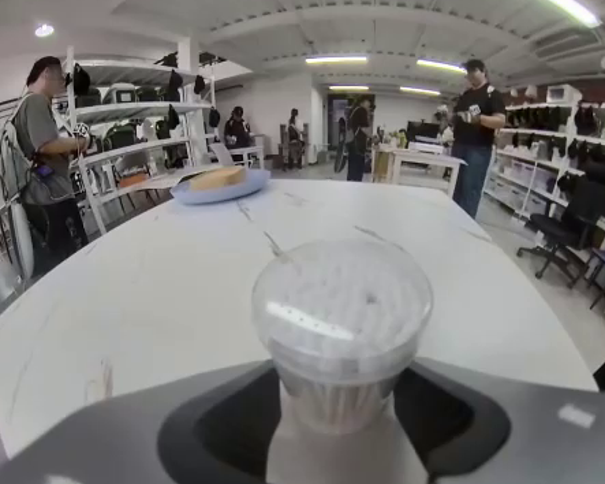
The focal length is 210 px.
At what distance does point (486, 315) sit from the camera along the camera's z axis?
12.1 cm

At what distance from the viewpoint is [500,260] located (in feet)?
0.608

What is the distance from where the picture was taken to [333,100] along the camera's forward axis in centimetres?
483.4

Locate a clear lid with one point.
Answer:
(342,304)

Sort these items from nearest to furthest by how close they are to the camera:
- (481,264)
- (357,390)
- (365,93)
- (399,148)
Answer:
(357,390) → (481,264) → (399,148) → (365,93)

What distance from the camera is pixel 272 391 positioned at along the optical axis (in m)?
0.066

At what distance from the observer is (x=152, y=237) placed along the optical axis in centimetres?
30.8

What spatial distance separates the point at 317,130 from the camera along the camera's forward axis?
5174 millimetres

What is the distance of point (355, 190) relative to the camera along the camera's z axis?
1.522 ft

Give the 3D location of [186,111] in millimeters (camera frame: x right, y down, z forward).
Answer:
(-1767, -1955, 2683)

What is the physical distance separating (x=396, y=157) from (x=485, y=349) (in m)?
1.757

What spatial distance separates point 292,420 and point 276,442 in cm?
1.4

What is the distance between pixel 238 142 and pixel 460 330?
4003 mm

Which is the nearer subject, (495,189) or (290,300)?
(290,300)

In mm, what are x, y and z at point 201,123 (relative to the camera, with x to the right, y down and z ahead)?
(-1666, -1919, 3023)

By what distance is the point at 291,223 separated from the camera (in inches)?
12.15

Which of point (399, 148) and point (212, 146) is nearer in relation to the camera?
point (399, 148)

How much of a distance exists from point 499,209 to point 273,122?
5.510 m
